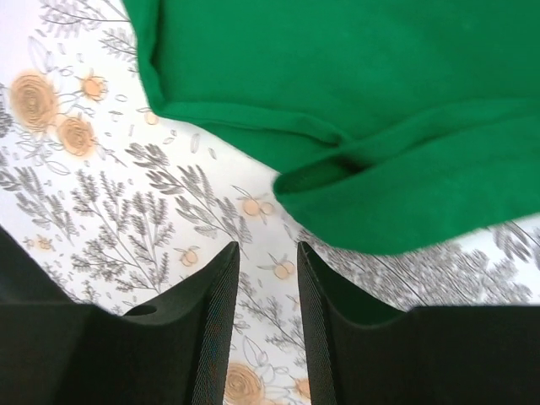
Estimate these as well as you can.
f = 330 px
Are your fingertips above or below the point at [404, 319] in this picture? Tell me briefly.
The fingertips appear above the point at [404, 319] in the picture.
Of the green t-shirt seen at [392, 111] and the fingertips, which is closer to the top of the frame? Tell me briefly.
The green t-shirt seen at [392, 111] is closer to the top edge than the fingertips.
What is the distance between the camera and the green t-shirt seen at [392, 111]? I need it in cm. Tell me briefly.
18.0cm from the camera.
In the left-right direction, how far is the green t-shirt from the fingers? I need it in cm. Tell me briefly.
That's 6.8cm right.
